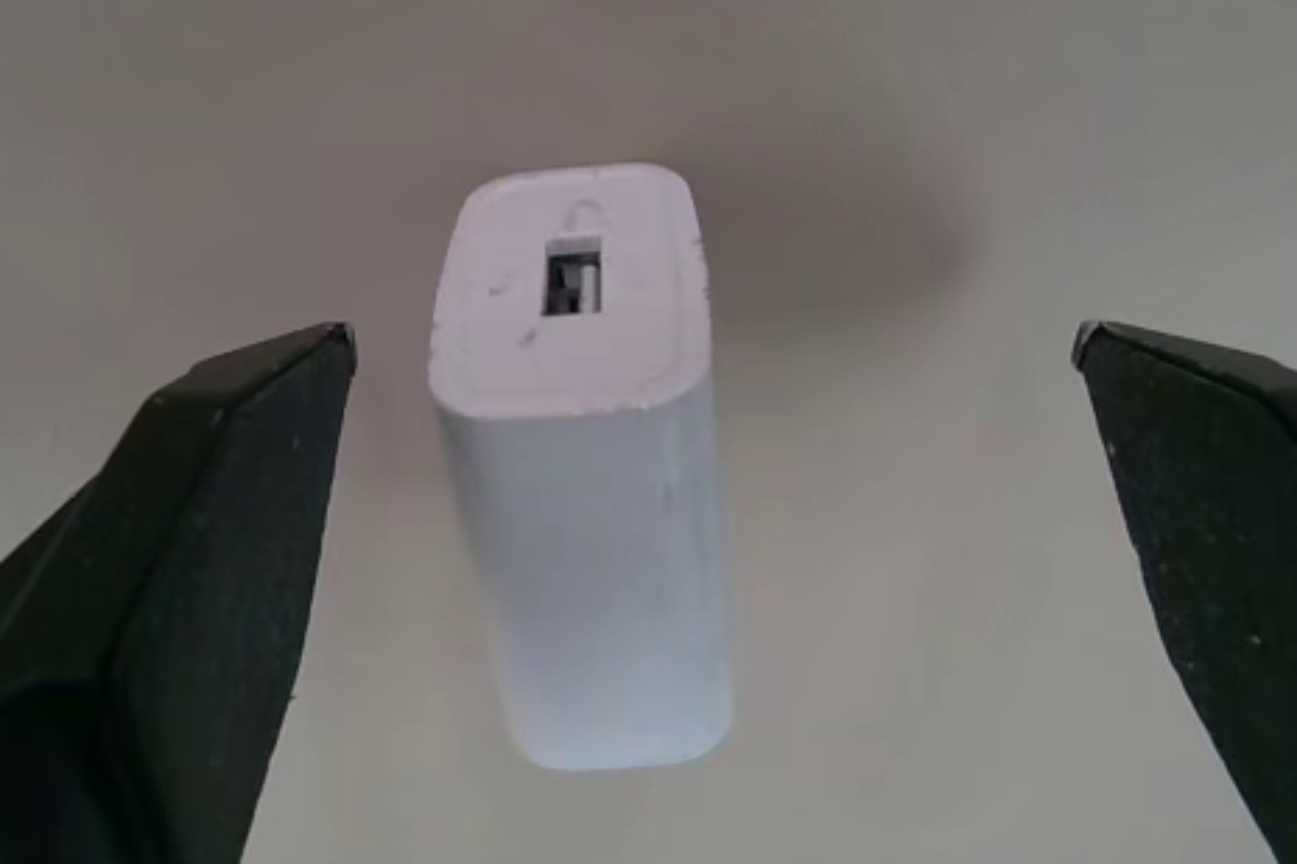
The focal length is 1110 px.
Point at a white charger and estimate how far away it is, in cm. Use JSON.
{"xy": [577, 473], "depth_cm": 9.3}
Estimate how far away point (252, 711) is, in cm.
7.7
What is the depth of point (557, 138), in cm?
11.7
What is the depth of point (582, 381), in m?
0.091
